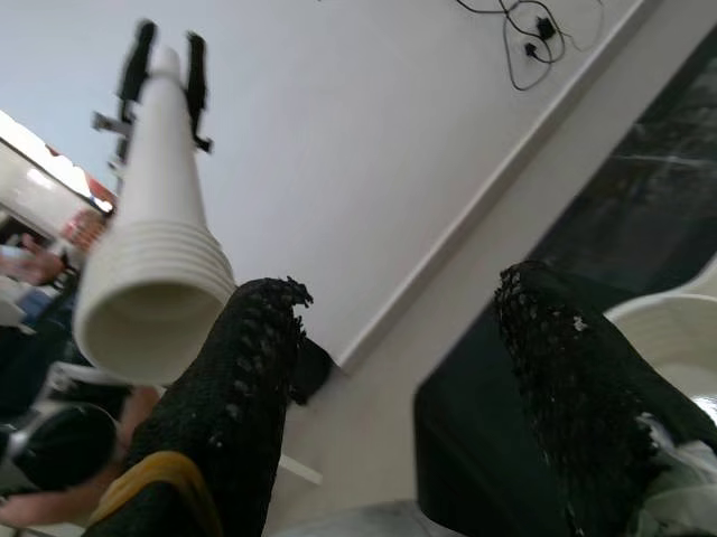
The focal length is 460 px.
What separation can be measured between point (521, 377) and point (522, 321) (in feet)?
0.034

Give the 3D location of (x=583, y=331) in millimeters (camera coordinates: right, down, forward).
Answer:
(37, 11, 73)

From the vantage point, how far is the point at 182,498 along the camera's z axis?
79 mm

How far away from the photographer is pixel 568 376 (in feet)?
0.229

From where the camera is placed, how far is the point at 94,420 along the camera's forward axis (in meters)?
0.288

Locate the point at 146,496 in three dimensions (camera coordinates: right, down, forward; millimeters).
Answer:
(-36, 40, 77)

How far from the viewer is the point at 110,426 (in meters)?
0.290

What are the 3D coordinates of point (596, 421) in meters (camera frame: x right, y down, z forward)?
(0.034, 0.023, 0.064)

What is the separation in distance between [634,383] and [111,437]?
1.035 feet

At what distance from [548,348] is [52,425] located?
1.030 feet

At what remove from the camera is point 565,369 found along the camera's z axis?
2.79 inches

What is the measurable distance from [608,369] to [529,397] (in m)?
0.018

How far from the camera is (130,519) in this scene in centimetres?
5.8

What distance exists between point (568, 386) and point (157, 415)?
6.7 cm

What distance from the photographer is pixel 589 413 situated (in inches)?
2.55

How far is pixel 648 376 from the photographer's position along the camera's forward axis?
0.063 metres

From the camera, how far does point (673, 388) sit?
6.3 cm
